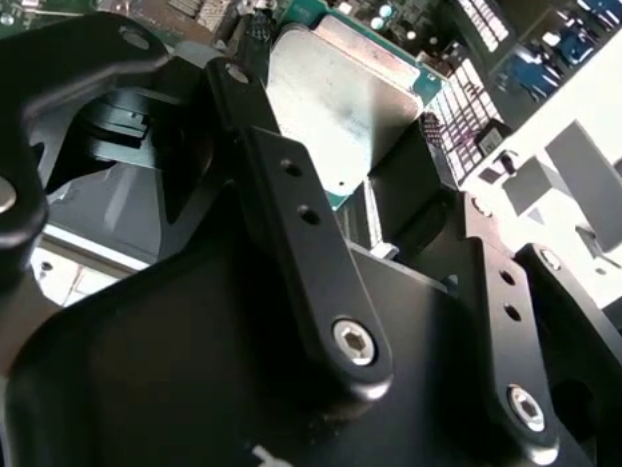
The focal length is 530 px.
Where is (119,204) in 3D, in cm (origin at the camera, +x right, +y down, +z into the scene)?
(-11.6, -1.7, 31.6)

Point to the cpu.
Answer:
(341, 106)

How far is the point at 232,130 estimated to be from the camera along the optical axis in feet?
0.322

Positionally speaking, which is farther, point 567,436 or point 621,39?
point 621,39

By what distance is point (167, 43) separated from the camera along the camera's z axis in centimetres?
35.2

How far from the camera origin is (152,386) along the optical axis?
61mm

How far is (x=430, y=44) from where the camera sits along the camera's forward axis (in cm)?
34.5

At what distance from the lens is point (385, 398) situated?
3.02 inches

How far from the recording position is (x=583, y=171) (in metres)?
0.369

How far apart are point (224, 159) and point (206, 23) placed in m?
0.280

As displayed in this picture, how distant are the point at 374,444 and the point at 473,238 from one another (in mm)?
59

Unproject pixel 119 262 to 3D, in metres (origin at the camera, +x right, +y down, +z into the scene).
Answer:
(-0.104, 0.015, 0.285)

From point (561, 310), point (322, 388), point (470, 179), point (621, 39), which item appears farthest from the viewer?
point (470, 179)

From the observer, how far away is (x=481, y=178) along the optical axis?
0.816 ft

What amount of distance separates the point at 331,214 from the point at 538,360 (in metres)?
0.043

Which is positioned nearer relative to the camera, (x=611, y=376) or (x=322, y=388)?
(x=322, y=388)

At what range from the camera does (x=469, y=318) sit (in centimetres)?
9.6

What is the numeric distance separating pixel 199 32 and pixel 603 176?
28.6 centimetres
